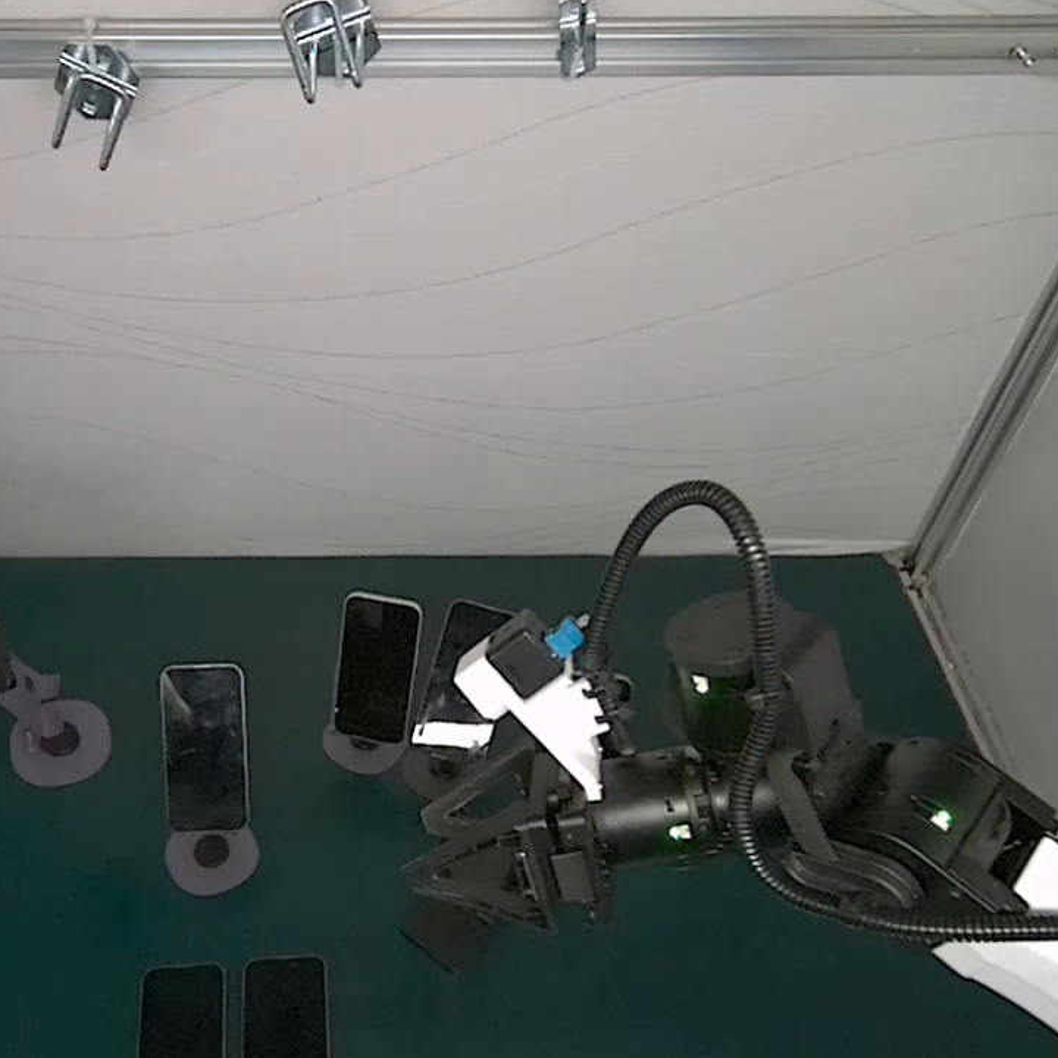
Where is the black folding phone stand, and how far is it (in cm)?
(456, 935), 93.4 cm
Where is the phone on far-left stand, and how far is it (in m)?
(204, 725), 0.935 m
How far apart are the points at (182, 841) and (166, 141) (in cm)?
60.9
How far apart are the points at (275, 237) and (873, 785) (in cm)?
72.2
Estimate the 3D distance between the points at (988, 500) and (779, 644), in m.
0.89
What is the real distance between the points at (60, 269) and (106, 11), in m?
0.24
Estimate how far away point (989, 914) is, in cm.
43.0
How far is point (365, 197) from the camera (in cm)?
93.8
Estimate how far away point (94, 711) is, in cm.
93.4
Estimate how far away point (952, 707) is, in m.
1.13
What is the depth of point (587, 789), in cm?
52.3
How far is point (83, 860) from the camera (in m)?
1.01
